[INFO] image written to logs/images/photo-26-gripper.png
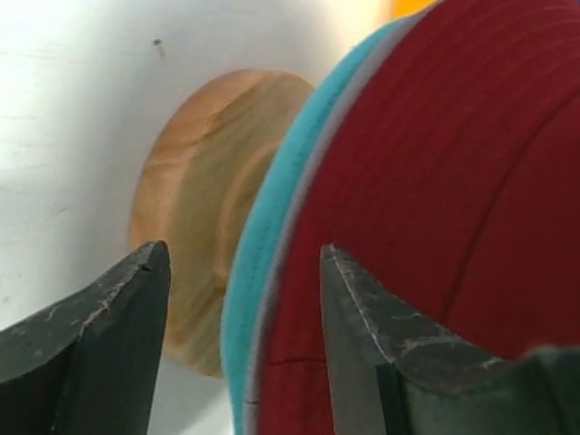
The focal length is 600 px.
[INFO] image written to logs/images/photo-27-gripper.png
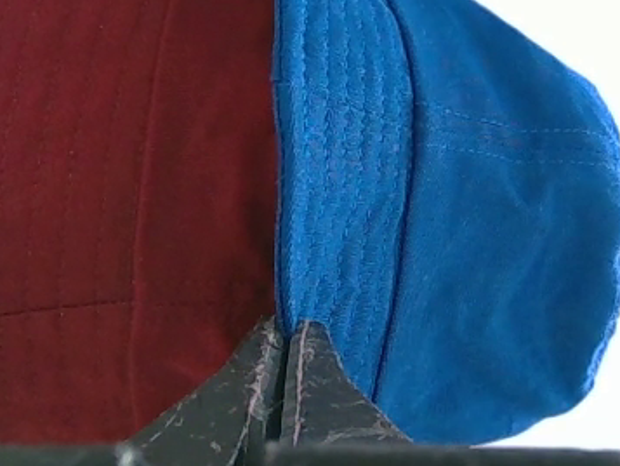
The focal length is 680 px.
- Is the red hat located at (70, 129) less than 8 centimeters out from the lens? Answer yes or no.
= no
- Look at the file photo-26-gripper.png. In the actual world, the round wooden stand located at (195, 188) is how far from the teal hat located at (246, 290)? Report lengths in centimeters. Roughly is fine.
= 7
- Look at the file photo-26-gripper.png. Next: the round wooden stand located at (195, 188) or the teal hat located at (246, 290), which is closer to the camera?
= teal hat
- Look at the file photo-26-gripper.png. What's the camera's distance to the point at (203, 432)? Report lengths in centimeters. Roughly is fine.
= 32
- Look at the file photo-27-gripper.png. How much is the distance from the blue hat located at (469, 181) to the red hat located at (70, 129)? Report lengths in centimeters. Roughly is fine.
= 10
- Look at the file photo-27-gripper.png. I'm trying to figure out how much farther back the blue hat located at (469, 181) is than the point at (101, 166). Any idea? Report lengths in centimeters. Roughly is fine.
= 3
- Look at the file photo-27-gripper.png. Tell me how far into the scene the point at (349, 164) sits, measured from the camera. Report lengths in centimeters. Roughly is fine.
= 16
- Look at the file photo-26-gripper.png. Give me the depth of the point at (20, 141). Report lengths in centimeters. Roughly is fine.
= 19
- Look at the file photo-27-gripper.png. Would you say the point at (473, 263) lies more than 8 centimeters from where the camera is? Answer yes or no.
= yes
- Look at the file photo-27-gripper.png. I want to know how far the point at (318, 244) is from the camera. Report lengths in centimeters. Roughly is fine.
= 15
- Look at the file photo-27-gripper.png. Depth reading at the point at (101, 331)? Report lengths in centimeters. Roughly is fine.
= 15
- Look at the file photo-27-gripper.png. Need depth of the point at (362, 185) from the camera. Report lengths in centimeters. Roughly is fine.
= 16
